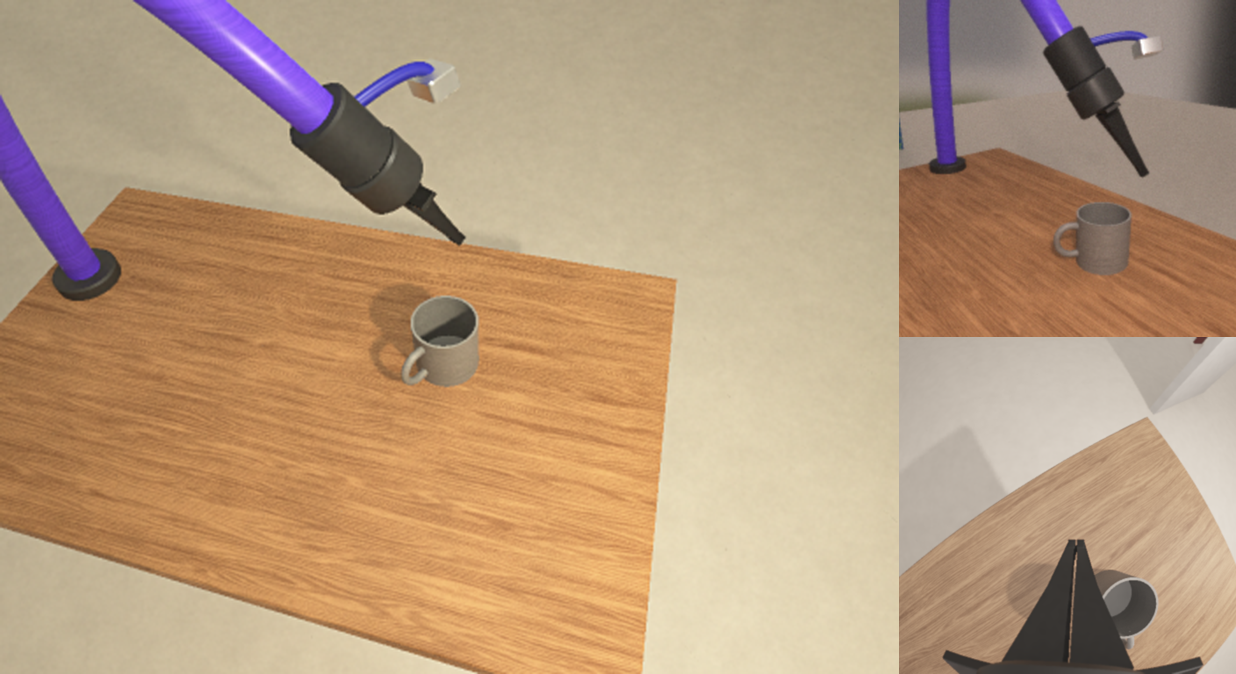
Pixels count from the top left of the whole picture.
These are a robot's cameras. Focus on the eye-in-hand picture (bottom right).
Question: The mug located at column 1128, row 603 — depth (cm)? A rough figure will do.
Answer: Around 28 centimetres

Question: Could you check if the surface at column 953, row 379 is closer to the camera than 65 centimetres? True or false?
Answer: False

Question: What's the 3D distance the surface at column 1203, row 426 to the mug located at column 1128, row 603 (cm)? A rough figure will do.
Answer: Around 152 centimetres

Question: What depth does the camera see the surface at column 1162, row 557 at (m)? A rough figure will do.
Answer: Around 0.31 metres

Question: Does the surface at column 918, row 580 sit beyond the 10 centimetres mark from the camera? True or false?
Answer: True

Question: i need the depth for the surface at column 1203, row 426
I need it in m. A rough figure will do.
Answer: Around 1.19 metres

